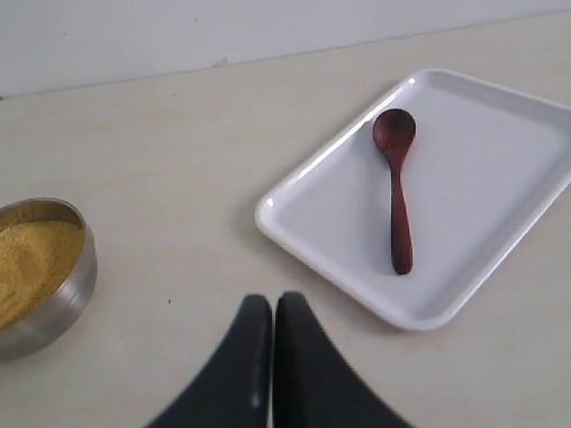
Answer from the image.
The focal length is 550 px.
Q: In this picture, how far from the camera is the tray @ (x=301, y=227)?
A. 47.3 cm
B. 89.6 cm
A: A
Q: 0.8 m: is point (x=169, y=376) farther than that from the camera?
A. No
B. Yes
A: A
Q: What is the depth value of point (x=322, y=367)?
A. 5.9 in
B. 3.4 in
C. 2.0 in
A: B
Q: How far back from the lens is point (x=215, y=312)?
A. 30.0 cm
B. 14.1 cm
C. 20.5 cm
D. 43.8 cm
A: D
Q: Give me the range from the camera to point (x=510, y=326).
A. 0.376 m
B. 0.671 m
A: A
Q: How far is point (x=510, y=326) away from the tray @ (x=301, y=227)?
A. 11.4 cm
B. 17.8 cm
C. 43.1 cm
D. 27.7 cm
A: B
